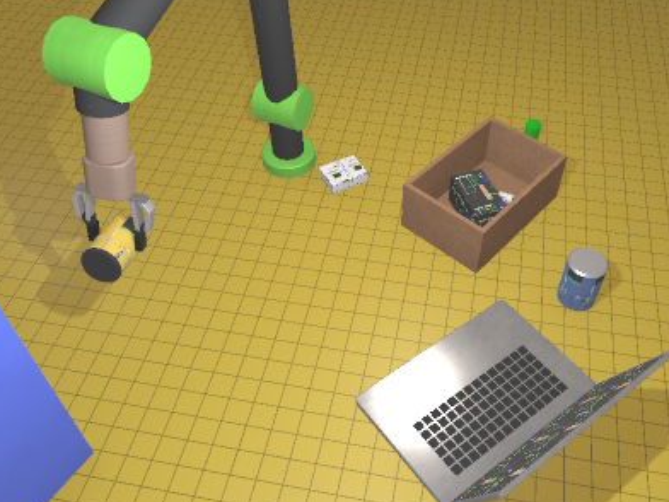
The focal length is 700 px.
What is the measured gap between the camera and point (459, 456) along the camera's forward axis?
44.90 inches

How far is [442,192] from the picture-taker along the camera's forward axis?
154.6 cm

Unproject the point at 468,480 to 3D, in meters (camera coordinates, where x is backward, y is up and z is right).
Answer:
(-1.115, -0.365, 0.214)

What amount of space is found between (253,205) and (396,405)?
580mm

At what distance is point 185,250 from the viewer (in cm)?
147.7

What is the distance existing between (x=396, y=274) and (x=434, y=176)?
229 mm

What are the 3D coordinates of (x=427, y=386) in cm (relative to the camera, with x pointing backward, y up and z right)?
(-122.9, -23.8, 16.4)

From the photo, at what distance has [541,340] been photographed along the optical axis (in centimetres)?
128.1

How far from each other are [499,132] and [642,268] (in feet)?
1.386

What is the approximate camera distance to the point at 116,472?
1.165m

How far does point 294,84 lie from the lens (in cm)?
146.3

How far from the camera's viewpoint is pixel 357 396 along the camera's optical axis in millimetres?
1221

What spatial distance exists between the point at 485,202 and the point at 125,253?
2.364 feet

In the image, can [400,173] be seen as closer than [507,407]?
No

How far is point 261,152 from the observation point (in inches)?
63.90
